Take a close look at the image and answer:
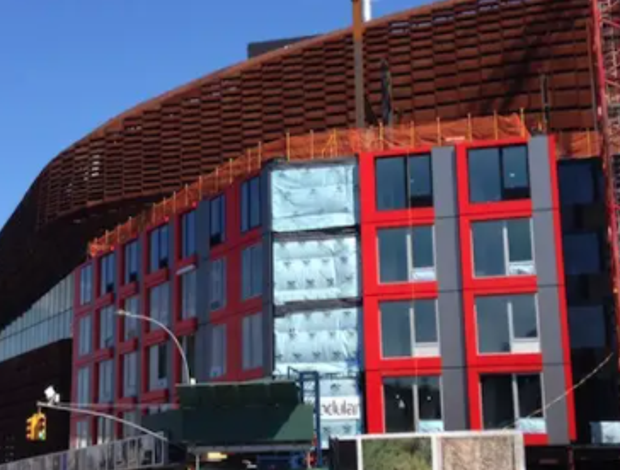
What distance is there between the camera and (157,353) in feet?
206

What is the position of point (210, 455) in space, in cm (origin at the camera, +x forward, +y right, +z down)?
(4362, -397, 878)

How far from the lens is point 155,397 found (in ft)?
203

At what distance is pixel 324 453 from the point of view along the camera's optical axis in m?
48.6

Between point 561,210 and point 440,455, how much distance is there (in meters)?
18.2

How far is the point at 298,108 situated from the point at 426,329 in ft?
92.3

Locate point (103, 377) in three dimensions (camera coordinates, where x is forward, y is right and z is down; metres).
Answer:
(70.99, -13.43, 9.23)

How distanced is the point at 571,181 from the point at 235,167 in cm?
1818

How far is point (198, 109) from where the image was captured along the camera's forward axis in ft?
252

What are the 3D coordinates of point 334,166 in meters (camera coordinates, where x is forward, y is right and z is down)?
(51.60, 1.15, -3.23)

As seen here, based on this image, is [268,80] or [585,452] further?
[268,80]

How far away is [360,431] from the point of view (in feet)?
159

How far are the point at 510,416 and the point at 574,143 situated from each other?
1543 centimetres

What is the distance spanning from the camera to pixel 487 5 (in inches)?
2762

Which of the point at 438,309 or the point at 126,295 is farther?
the point at 126,295

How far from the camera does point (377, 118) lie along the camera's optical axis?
7118 centimetres

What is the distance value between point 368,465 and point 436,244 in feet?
43.0

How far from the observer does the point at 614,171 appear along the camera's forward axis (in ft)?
172

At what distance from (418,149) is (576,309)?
10.4 metres

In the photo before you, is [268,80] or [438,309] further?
[268,80]

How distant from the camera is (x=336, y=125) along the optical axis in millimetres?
71482
